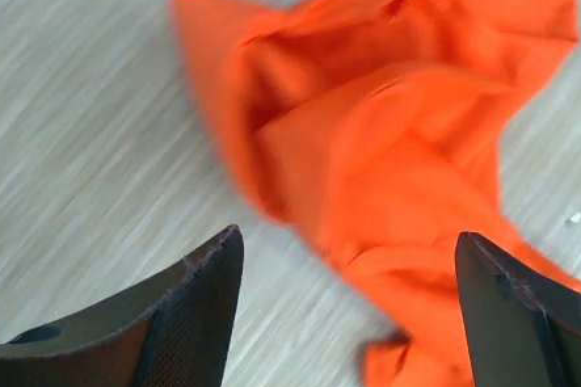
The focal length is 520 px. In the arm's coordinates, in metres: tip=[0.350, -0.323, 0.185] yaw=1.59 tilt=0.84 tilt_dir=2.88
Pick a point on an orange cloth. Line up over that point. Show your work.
Orange cloth: at (356, 106)
Spot straight below the gripper: (287, 196)
Error right in the image ≈ 0.026 m
Error up in the image ≈ 0.043 m
Image right, in the arm's axes = (cos(yaw), sin(yaw)) = (cos(1.59), sin(1.59)) = (-0.019, 1.000)
Image up, in the arm's axes = (-sin(yaw), cos(yaw)) = (-1.000, -0.019)
Move = error right × image right + error up × image up = 0.026 × (-0.019, 1.000) + 0.043 × (-1.000, -0.019) = (-0.043, 0.025) m
Goal = tip + move = (0.350, -0.323) + (-0.043, 0.025) = (0.307, -0.298) m
Length of the move = √((-0.043)² + 0.025²) = 0.050 m
Lined up already (within 0.02 m)? 0.050 ≥ 0.02, so no
